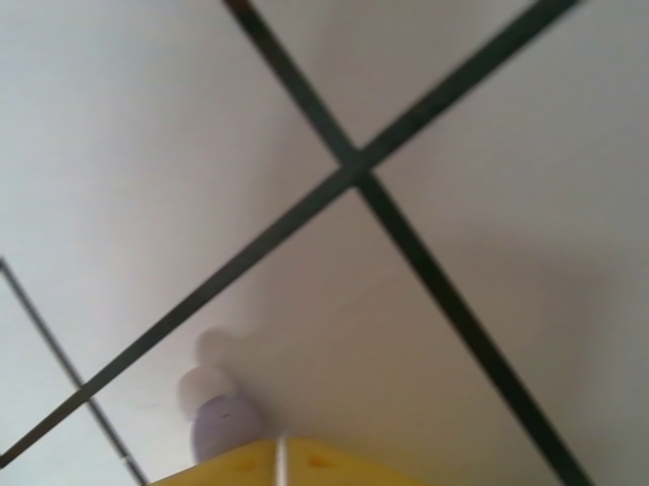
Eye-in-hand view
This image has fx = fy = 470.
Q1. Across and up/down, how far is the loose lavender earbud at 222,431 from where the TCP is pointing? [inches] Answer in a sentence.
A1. To point right at the loose lavender earbud at 222,431, I need to shift 0.5 inches to the left and 0.2 inches up.

